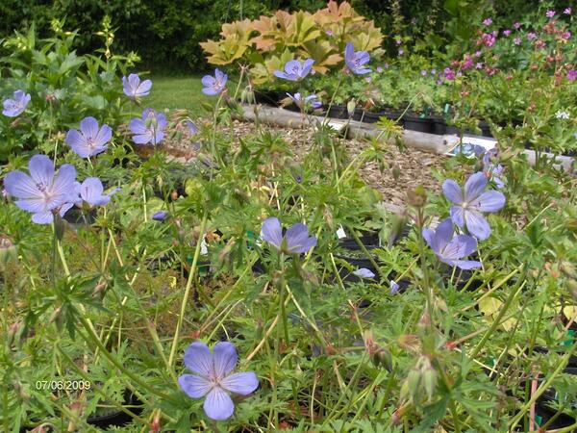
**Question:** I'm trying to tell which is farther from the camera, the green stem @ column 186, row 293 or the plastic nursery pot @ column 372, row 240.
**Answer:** plastic nursery pot

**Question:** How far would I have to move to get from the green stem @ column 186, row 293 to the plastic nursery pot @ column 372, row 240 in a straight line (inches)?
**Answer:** 28

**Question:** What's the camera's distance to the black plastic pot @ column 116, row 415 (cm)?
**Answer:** 127

